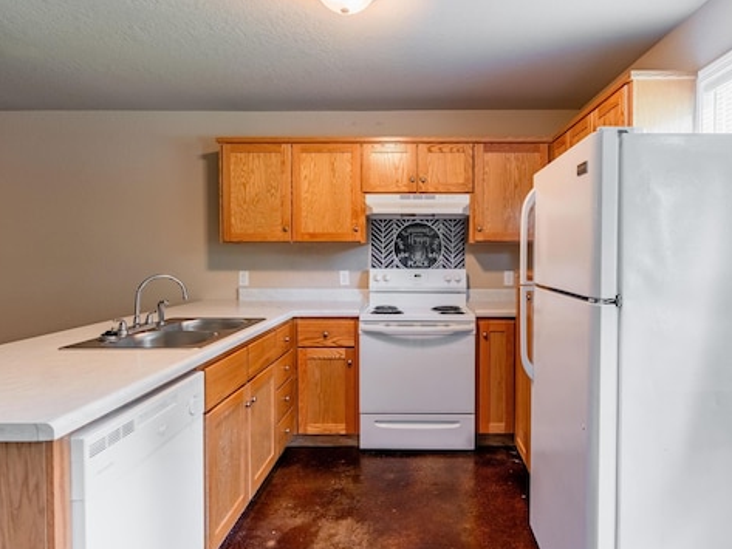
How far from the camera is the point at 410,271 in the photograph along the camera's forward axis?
10.9 ft

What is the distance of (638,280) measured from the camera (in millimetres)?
1105

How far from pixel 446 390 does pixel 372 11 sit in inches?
84.4

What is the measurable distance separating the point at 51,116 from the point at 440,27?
3.18m

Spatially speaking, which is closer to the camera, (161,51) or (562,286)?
(562,286)

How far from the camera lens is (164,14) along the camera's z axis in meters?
2.08

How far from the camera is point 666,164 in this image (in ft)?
3.55

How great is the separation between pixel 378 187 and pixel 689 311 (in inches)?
87.7

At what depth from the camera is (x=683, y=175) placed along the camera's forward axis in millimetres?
1078

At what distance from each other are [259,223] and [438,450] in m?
1.98

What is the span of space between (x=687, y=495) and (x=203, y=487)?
1622 mm

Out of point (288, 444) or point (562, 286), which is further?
point (288, 444)

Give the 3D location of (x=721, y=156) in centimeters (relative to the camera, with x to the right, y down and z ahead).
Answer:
(97, -32, 107)

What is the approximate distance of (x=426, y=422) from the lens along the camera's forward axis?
2771 millimetres

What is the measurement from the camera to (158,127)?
3.53 m

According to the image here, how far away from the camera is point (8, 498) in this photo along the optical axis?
1.13 m

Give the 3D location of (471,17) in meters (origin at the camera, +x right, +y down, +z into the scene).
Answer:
(0.49, -1.18, 1.92)

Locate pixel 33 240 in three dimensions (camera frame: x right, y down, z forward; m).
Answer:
(-2.54, -0.27, 3.69)

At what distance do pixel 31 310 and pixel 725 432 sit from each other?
4.42 metres

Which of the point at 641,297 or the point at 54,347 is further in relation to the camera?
the point at 54,347

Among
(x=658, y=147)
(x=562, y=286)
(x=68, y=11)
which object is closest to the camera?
(x=658, y=147)

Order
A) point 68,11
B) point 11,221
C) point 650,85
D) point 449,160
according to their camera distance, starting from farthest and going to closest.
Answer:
point 11,221, point 449,160, point 68,11, point 650,85

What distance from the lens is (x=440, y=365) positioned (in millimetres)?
2734
